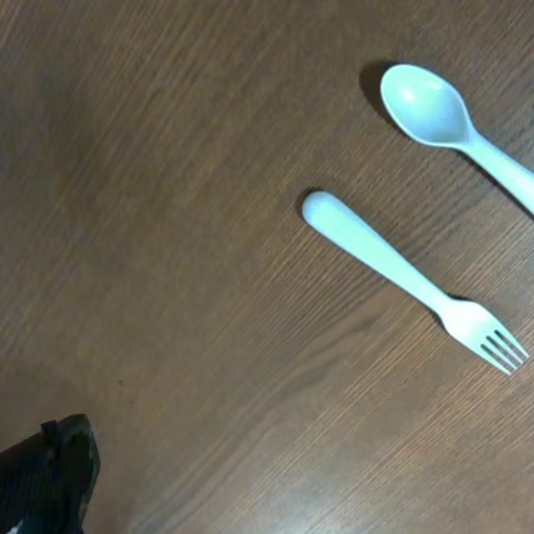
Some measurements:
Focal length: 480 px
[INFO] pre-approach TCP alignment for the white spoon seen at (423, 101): right 5.0 cm, up 4.4 cm
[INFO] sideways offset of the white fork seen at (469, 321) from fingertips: right 8.5 cm
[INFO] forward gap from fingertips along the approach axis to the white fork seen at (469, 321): 18.0 cm
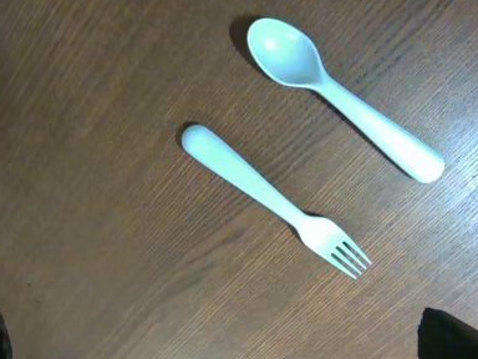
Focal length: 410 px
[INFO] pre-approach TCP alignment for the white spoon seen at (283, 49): right 5.0 cm, up 4.4 cm
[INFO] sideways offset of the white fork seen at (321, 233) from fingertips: right 8.5 cm
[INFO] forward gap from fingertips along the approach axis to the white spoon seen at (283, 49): 19.9 cm
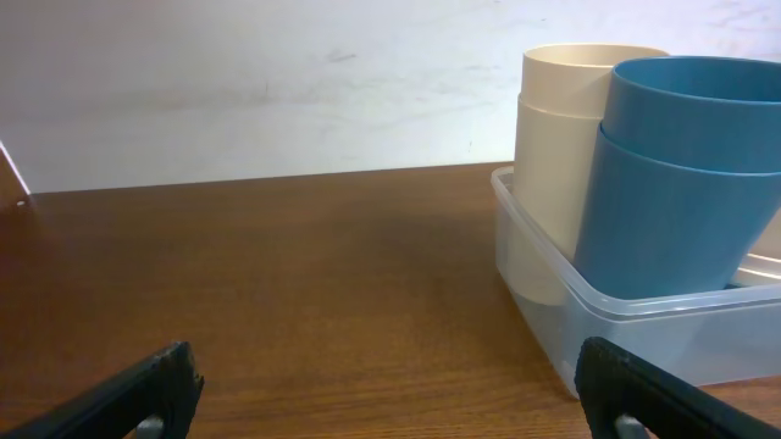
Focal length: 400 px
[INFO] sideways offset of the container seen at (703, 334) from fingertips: right 18.9 cm
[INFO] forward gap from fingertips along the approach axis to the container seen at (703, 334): 11.2 cm
